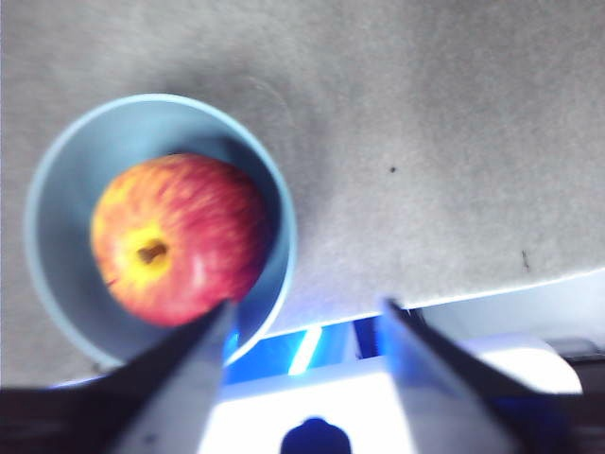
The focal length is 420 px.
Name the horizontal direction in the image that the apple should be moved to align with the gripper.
right
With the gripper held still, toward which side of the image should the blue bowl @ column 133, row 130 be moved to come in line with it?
right
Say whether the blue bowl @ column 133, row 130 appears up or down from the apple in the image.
up
